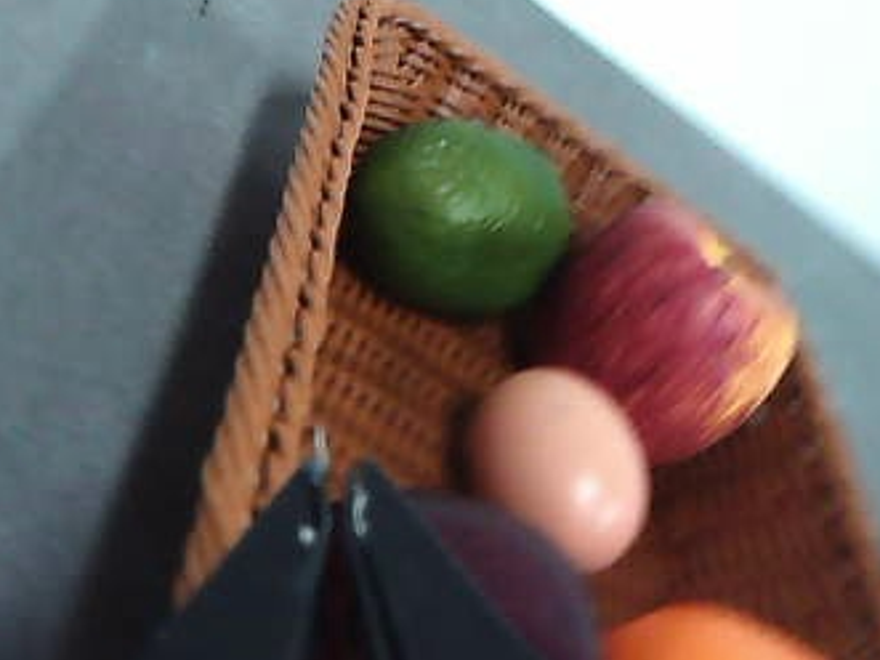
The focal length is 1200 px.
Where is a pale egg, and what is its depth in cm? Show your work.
Location: (554, 469)
Endpoints: (484, 403), (644, 517)
Size in pixels = √((644 − 484)² + (517 − 403)²) = 196 px
True size ≈ 4.9 cm
Distance from the camera = focal length × true size ÷ size in pixels = 1200 × 4.9 ÷ 196 = 30.0 cm
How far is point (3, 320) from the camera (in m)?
0.283
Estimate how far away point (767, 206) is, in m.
0.739
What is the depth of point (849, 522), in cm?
34.1
